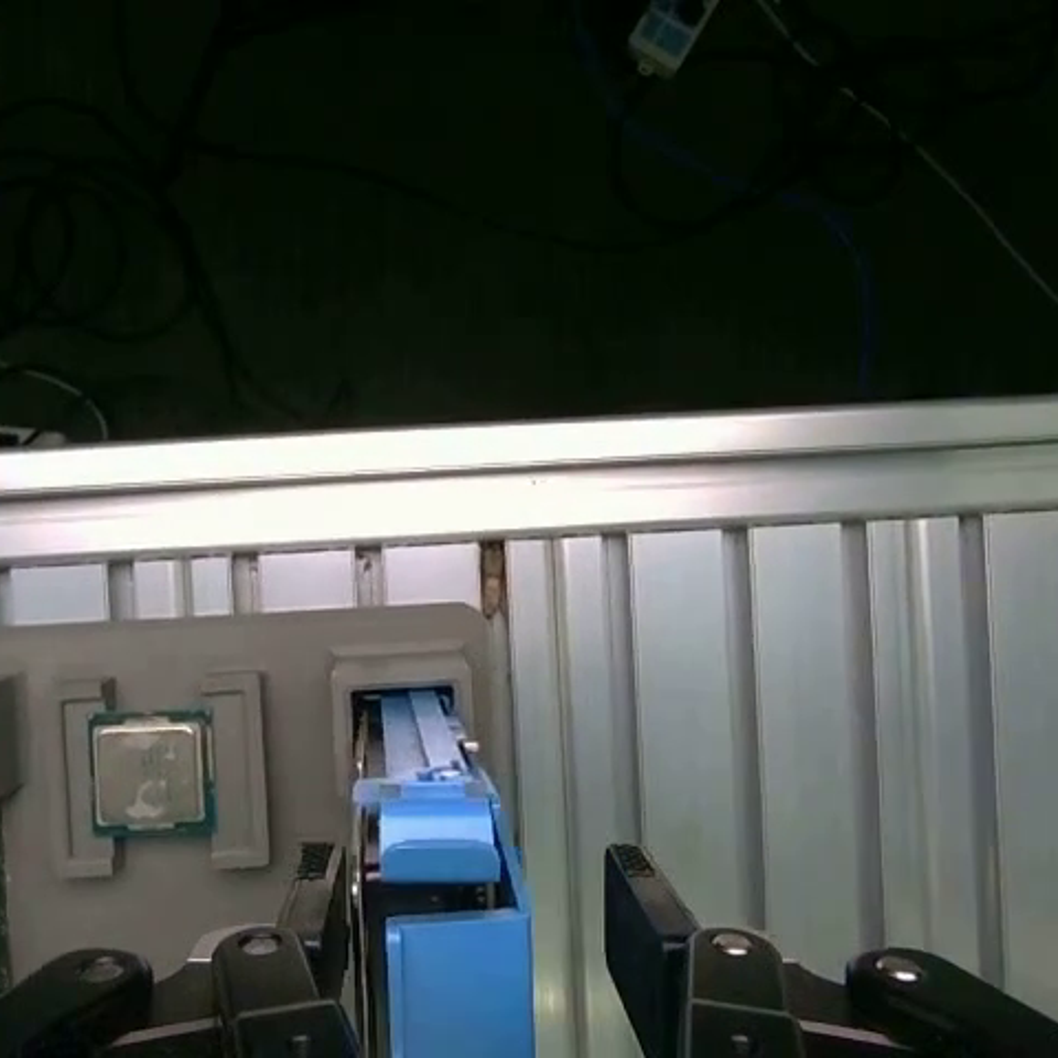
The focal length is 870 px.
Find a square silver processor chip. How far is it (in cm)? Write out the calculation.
Position in the image: (150, 772)
Edges: (149, 716), (153, 835)
Size in pixels = √((153 − 149)² + (835 − 716)²) = 119 px
True size ≈ 3.6 cm
Depth = focal length × true size ÷ size in pixels = 870 × 3.6 ÷ 119 = 26.3 cm
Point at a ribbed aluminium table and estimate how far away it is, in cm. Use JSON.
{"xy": [825, 704], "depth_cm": 28.7}
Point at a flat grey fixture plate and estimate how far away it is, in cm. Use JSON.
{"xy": [276, 649], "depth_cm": 27.4}
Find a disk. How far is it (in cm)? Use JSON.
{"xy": [435, 847], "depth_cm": 13.0}
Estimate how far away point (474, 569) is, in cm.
28.4
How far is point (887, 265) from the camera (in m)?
1.134
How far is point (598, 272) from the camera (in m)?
1.123
